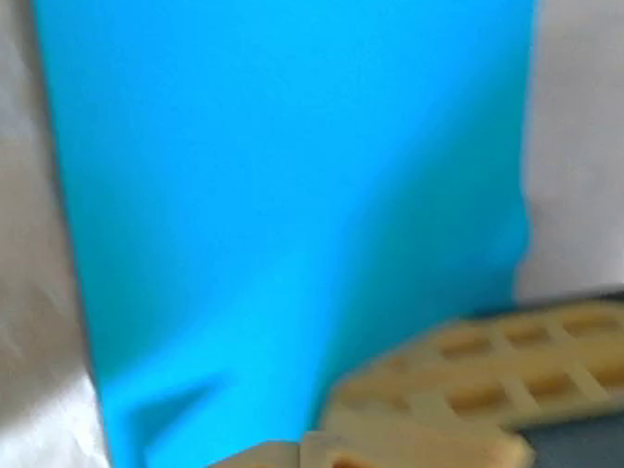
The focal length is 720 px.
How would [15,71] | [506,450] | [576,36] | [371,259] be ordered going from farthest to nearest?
[576,36]
[371,259]
[506,450]
[15,71]

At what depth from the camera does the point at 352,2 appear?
11.0 cm

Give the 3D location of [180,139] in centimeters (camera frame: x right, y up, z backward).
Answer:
(-1.8, 1.3, -9.8)

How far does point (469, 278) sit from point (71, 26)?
101 millimetres

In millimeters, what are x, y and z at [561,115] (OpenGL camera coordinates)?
(55, 26, -159)

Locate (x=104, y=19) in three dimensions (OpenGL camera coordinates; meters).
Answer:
(-0.025, 0.026, -0.085)

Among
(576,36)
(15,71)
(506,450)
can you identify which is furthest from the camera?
(576,36)

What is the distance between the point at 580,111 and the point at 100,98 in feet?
0.378

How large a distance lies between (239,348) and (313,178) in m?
0.030

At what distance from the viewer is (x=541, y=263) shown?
0.570 ft

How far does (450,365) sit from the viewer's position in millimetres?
135

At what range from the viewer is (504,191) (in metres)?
0.153

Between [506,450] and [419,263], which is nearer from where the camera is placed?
[506,450]

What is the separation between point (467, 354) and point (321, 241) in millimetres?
42

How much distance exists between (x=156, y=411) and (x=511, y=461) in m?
0.053

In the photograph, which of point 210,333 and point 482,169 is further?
point 482,169

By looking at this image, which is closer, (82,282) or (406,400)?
(82,282)

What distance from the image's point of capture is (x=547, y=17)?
0.470ft

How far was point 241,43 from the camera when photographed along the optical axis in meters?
0.099

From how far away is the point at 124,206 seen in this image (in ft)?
0.314

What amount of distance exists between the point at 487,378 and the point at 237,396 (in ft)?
0.142

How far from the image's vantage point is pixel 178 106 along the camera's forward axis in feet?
0.315

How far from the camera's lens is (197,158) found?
101 mm
